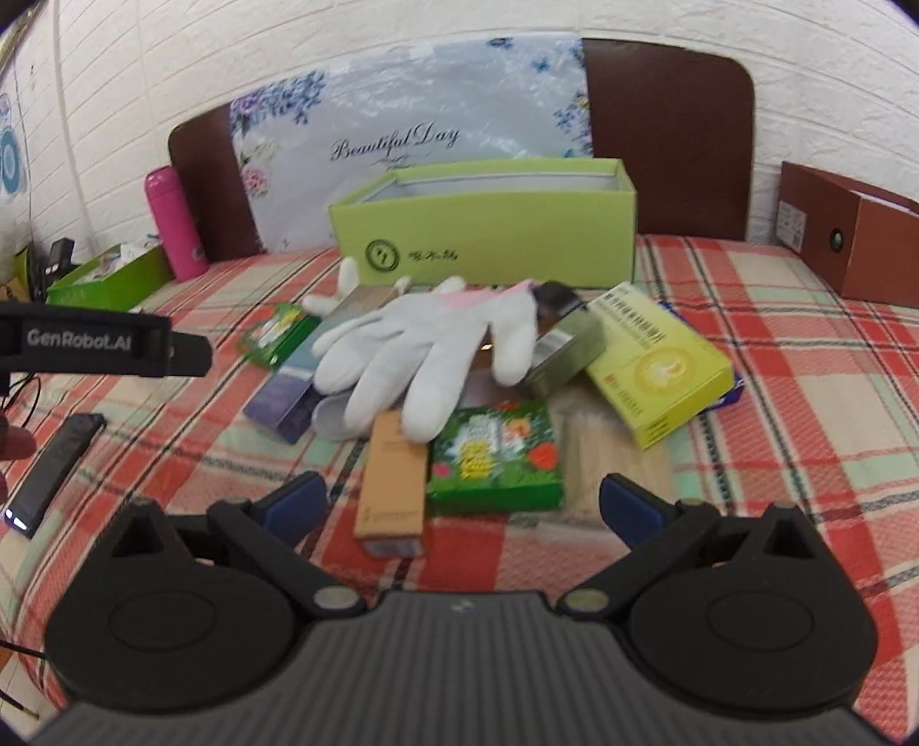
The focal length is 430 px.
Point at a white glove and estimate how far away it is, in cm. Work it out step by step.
Position in the image: (423, 340)
Endpoints: (350, 399), (535, 311)
Size in the image = sqrt((535 - 350)^2 + (399 - 311)^2) = 205 px
Actual size ≈ 12.0 cm
Distance from the camera = focal length * actual size / size in the image = 430 * 12.0 / 205 = 25.2 cm
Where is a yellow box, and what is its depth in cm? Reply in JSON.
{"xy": [659, 371], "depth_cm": 21.7}
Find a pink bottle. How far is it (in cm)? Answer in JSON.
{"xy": [164, 190], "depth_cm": 50.1}
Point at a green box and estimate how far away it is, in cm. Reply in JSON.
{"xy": [509, 221], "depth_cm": 34.3}
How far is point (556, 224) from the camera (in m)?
0.333
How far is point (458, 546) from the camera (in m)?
0.187
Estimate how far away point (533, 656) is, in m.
0.045
